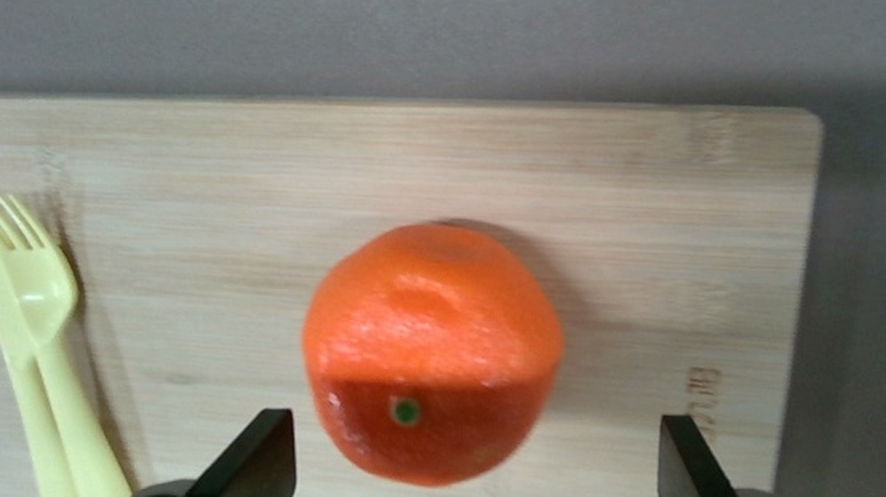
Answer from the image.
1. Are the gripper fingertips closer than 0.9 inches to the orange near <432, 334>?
No.
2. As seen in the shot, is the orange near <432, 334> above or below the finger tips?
Above.
